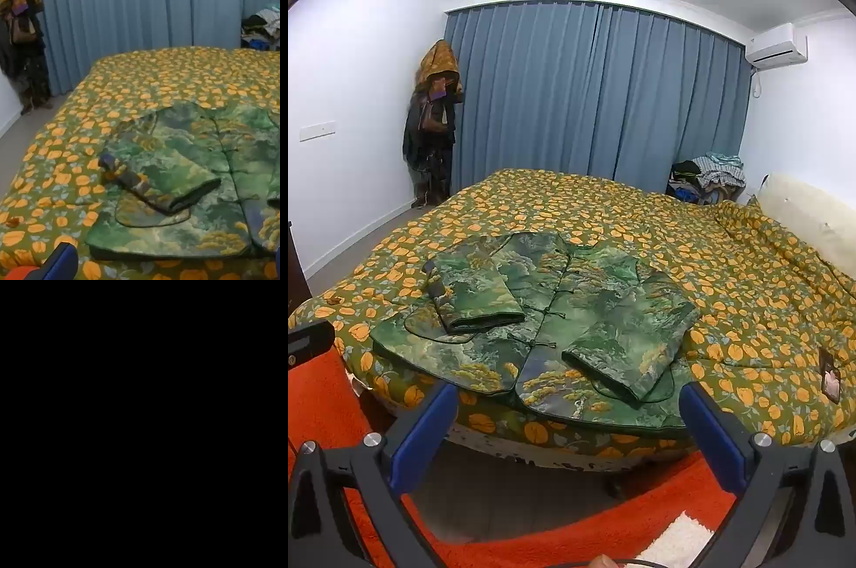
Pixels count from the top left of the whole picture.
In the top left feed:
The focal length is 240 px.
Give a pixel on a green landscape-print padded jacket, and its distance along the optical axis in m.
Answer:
(216, 185), 0.454 m

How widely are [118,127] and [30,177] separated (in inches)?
11.76

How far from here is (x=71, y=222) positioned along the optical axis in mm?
474

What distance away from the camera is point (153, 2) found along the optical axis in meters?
2.295

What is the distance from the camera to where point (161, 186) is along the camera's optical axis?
1.466ft

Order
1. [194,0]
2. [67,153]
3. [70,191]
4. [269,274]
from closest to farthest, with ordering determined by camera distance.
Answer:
[269,274], [70,191], [67,153], [194,0]

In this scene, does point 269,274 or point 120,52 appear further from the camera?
point 120,52

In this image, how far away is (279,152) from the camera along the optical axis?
50.5cm

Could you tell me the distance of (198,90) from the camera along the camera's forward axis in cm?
102.3

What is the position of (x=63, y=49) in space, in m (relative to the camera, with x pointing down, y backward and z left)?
(-1.097, -2.613, 0.928)

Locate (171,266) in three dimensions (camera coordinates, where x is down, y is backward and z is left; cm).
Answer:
(20.1, -33.7, -4.6)

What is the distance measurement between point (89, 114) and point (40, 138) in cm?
23.2

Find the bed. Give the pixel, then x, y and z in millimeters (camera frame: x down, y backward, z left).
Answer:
[254, 76], at (-379, -1198, -622)

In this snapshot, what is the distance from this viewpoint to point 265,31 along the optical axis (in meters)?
2.241

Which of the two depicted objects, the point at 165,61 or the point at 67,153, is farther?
the point at 165,61

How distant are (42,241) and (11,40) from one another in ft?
7.557

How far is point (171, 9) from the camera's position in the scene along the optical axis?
7.693ft

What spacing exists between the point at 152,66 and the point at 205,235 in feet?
4.251

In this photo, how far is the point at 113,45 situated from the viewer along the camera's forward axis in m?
2.571
